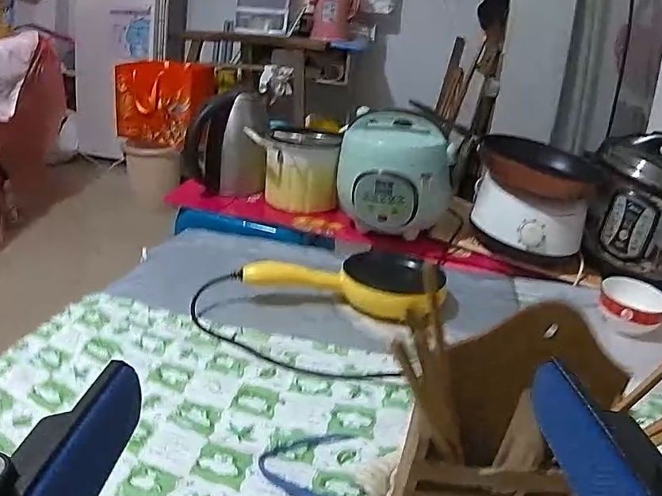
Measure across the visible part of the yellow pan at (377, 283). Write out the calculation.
Physical size ≈ 22.0 cm
Edge pixels: (263, 261), (424, 293)
Size in pixels = √((424 - 263)² + (293 - 261)²) = 164 px
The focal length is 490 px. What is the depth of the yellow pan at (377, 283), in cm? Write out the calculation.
Distance from the camera = focal length × physical size / size in pixels = 490 × 22.0 / 164 = 65.7 cm
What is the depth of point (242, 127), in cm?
97.8
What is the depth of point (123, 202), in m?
2.011
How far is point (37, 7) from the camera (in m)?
2.303
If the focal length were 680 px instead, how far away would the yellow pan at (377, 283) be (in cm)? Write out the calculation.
Distance from the camera = focal length × physical size / size in pixels = 680 × 22.0 / 164 = 91.2 cm
